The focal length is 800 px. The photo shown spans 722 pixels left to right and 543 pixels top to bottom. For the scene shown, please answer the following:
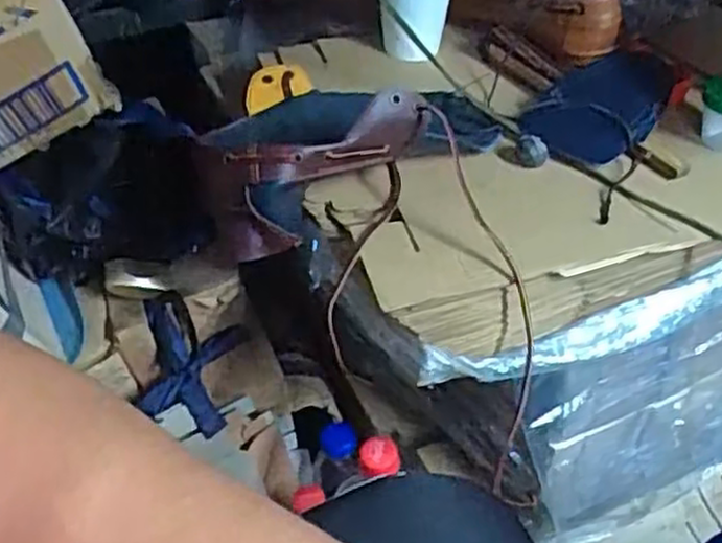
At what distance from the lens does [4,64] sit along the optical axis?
1.635 ft

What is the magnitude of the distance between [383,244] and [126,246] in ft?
0.815

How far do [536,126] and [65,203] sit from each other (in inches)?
14.32

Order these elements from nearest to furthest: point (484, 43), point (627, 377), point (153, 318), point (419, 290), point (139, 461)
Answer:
point (139, 461), point (419, 290), point (627, 377), point (153, 318), point (484, 43)

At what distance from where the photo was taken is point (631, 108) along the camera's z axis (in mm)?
610

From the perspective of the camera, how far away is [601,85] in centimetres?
62.2

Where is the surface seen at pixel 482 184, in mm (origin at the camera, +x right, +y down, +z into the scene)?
(91, -65, 591)

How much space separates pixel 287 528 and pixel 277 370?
1.540ft

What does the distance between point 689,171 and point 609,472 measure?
9.71 inches

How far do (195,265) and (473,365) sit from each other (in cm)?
28.7

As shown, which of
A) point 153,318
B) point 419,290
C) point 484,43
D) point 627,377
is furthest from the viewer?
point 484,43

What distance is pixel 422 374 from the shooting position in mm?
509

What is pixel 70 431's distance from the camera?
267 mm

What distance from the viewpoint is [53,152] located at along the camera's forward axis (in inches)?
22.99

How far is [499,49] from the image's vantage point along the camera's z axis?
27.33 inches

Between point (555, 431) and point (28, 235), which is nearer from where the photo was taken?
point (555, 431)

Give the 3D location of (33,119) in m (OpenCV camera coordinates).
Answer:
(-0.219, -0.102, 0.544)

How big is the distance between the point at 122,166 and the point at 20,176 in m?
0.072

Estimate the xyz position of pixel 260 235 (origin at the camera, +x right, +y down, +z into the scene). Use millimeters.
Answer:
(-67, -24, 542)

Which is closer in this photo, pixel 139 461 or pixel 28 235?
pixel 139 461

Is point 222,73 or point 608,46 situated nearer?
point 608,46

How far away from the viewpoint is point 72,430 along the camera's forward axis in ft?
0.877

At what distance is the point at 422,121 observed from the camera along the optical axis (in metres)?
0.550
